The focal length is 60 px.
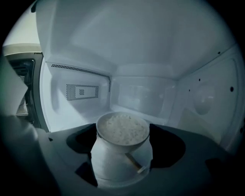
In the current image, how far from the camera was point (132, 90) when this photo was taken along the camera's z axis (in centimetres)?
24.3

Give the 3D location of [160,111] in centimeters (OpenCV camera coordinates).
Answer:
(14.4, 5.1, 19.5)

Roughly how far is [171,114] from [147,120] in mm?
100

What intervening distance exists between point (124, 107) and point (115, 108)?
0.178 feet

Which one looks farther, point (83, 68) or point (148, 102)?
point (148, 102)

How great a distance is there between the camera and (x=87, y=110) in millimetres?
214

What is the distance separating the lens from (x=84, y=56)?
11.1 cm

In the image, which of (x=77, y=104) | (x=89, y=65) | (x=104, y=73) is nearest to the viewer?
(x=89, y=65)

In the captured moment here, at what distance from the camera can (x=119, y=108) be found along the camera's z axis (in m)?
0.286

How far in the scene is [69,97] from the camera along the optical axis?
154 millimetres

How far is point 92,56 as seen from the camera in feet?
0.394

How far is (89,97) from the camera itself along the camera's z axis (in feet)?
0.723

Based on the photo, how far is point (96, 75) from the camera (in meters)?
0.211

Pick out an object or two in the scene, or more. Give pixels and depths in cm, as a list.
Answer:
- open microwave (142, 92): 22.4 cm

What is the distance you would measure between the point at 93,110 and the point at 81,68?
0.570 feet

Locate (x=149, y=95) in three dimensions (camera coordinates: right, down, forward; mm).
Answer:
(103, -8, 211)

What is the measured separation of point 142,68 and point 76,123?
0.295 m

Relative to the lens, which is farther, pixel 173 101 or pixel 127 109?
pixel 127 109
